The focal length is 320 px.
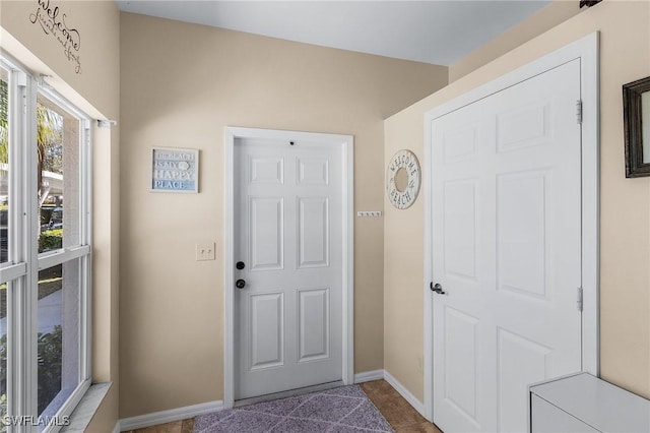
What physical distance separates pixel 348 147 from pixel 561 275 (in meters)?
1.71

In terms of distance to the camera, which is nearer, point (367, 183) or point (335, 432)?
point (335, 432)

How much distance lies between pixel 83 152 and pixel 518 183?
2.30 m

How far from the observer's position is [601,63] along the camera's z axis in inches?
48.1

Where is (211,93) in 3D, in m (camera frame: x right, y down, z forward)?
(-0.80, -0.88, 2.31)

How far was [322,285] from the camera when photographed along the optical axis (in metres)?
2.65

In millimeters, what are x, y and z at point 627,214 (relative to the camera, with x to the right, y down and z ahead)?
(1068, -5, 1147)

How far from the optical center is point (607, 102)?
47.5 inches

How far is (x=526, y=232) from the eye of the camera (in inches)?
59.4

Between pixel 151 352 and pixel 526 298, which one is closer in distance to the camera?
pixel 526 298

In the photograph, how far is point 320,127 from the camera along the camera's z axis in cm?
258

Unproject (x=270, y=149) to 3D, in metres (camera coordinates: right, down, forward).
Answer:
(-0.42, -0.51, 2.51)

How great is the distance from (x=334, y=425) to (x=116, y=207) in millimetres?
1997

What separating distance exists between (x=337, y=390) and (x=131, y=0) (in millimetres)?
3058

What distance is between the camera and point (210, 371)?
7.57 ft

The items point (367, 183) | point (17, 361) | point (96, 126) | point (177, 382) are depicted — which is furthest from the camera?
point (367, 183)

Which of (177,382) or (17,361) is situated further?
(177,382)

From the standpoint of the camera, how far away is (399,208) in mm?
2523

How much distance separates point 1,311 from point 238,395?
1.74 meters

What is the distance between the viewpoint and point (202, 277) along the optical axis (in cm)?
229

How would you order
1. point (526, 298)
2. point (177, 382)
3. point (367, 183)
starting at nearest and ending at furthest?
1. point (526, 298)
2. point (177, 382)
3. point (367, 183)

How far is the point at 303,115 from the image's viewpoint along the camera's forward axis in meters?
2.53

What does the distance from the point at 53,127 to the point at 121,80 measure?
810 mm
